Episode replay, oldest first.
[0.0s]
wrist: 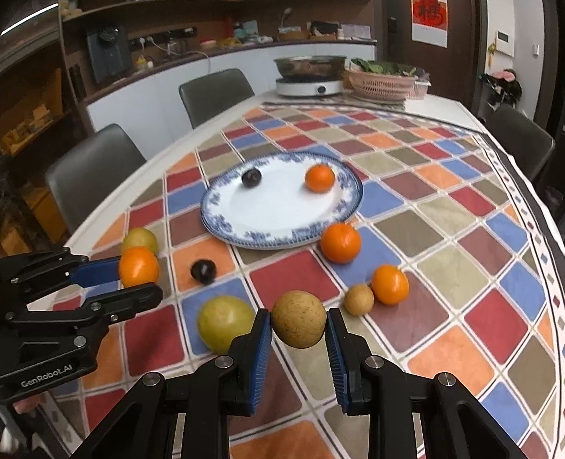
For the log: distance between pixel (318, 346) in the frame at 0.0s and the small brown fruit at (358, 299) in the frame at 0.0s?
5 centimetres
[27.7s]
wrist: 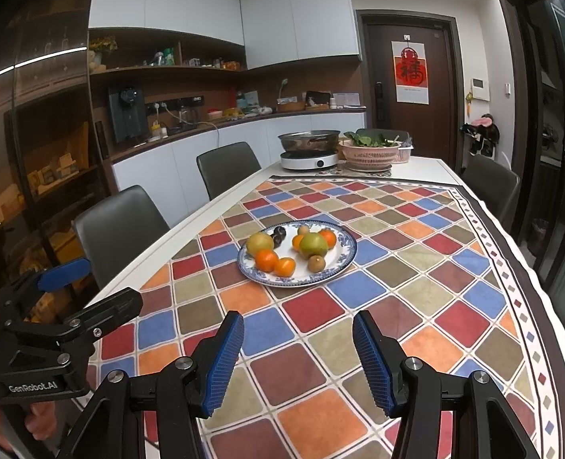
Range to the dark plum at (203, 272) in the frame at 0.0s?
23 centimetres
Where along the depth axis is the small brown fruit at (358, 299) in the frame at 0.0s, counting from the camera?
18 centimetres
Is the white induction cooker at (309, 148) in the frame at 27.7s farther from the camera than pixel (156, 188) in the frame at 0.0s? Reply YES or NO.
YES
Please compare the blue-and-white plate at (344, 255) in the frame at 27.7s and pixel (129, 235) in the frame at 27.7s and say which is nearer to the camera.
The blue-and-white plate at (344, 255) in the frame at 27.7s
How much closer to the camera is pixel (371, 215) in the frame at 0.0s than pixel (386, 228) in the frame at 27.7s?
21 centimetres
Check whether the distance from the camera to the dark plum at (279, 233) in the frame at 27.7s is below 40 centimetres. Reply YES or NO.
NO
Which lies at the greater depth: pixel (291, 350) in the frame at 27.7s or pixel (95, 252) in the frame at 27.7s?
Pixel (95, 252) in the frame at 27.7s
